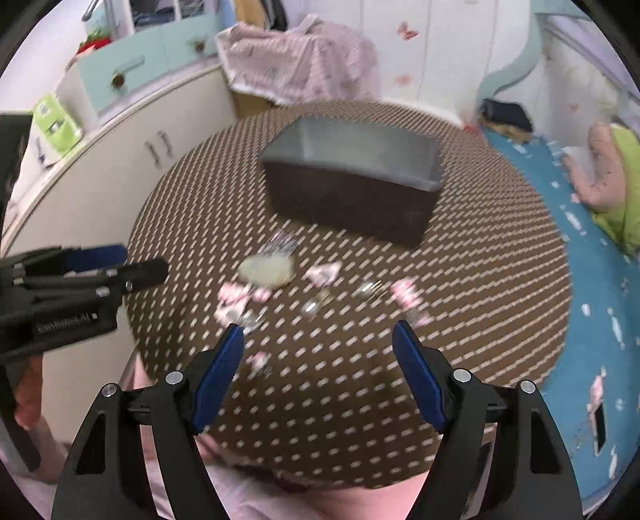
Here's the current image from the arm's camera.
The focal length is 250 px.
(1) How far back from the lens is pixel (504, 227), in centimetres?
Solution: Around 21.7 centimetres.
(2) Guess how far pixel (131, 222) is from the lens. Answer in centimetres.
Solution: The camera is 68.4 centimetres from pixel (131, 222).
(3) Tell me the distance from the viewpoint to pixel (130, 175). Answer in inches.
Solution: Pixel (130, 175) sits about 24.4 inches away.
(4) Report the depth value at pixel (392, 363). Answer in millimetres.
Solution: 154 millimetres.
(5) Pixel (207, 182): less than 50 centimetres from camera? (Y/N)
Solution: Y
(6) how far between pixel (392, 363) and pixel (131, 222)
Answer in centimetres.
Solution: Around 90.5 centimetres.
